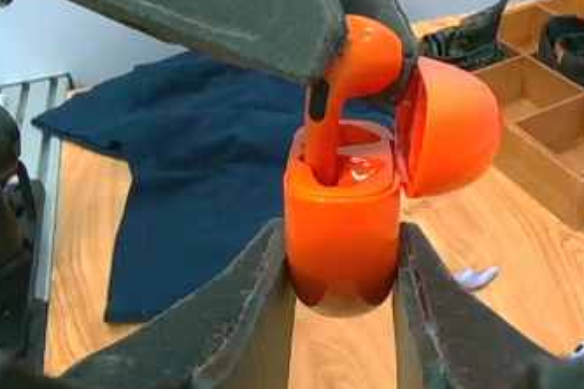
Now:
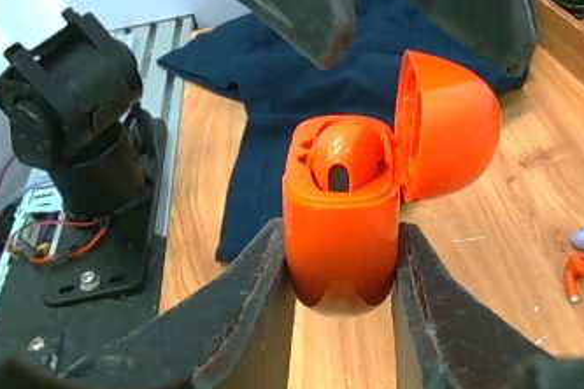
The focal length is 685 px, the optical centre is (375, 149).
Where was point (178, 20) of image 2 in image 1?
[52, 79]
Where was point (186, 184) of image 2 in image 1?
[68, 246]
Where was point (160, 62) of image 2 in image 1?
[34, 122]
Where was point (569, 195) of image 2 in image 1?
[450, 239]
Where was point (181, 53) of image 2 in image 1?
[57, 113]
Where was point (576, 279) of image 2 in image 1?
hidden
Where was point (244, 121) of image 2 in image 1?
[129, 180]
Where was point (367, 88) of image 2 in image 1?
[253, 144]
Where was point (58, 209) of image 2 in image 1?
out of view
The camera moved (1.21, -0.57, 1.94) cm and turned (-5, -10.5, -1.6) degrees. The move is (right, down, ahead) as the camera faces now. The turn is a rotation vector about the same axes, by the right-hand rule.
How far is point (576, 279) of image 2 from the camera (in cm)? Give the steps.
In image 1: hidden, so can't triangulate
Depth ≈ 42.3 cm
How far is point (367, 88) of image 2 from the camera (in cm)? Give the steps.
In image 1: (253, 144)
Lens distortion: small
Corrected for the turn = (253, 144) rotated by (5, 10.5, 1.6) degrees = (381, 83)
Disparity in x = 381 - 367 = 14 px
Pixels from centre = 381 - 375 = 6 px
Depth = (focal length * move right - pixels from centre * move ahead) / disparity = (685 * 1.21 - 6 * 1.94) / 14 = (828.85 - 11.64) / 14 = 817.21 / 14 = 58.4 cm
